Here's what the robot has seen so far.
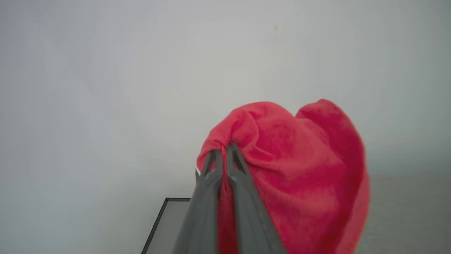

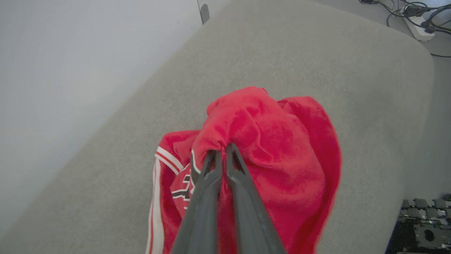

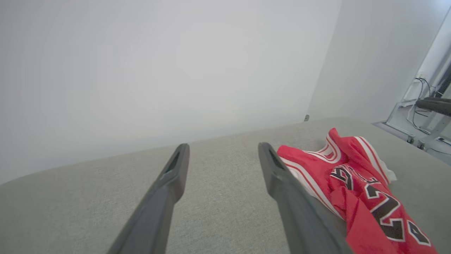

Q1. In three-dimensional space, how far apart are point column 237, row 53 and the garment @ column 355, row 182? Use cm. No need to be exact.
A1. 44 centimeters

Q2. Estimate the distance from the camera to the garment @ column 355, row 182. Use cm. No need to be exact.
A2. 26 centimeters

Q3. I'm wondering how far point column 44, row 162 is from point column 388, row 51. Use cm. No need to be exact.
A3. 156 centimeters

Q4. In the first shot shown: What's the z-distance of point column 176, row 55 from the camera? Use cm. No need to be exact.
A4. 46 centimeters

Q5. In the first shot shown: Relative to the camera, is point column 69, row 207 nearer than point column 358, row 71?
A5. nope

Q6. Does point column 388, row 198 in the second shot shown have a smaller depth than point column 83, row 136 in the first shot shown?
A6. yep

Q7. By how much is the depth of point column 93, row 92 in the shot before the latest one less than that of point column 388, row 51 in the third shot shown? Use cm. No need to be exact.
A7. 51 centimeters

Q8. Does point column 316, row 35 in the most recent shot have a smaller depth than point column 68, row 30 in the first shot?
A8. nope

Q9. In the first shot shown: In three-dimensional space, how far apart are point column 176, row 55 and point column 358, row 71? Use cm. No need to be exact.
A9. 43 centimeters

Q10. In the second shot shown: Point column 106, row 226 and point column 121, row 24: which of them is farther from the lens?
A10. point column 121, row 24

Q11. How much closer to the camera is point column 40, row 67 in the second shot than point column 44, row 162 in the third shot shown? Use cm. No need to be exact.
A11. 15 centimeters

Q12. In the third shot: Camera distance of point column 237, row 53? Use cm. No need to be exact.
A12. 53 centimeters

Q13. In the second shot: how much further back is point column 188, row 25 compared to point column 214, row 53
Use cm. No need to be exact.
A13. 13 centimeters

